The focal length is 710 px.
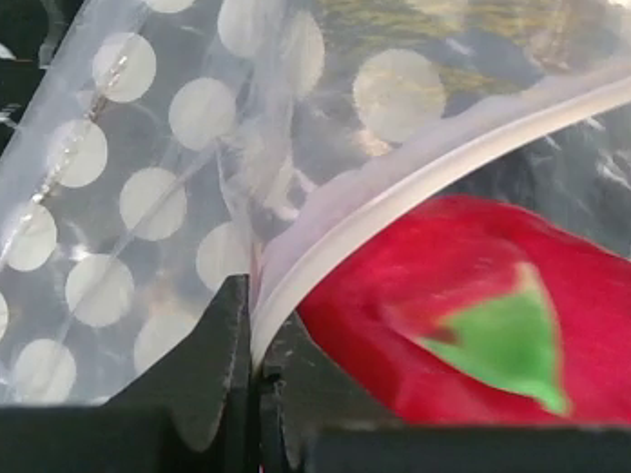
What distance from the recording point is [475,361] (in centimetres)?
12.1

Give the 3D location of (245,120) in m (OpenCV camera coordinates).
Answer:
(-0.030, -0.049, 0.296)

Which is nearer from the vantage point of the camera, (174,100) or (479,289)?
(479,289)

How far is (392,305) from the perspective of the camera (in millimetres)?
134

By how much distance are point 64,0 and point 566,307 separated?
9.70 inches

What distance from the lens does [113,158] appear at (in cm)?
30.3

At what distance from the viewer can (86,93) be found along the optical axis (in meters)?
0.295

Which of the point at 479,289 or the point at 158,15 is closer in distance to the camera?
the point at 479,289

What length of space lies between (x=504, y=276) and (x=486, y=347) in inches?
0.70

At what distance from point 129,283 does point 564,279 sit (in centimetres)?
22.3

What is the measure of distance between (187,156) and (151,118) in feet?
0.075

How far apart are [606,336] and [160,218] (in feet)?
0.720

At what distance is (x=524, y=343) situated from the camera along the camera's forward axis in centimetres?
12.2

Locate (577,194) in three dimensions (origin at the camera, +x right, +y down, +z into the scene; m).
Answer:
(0.113, -0.018, 0.314)

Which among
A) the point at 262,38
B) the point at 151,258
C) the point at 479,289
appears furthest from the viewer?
the point at 151,258

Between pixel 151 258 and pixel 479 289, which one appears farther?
pixel 151 258

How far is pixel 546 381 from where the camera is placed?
0.118m

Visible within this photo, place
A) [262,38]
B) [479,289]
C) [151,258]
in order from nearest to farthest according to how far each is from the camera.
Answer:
1. [479,289]
2. [262,38]
3. [151,258]

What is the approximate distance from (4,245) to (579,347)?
0.255 m

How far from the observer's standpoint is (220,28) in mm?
296

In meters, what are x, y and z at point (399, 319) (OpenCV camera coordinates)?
(0.015, 0.015, 0.131)

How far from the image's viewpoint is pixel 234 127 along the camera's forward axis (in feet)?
0.978

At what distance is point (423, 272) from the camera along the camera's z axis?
0.139 metres
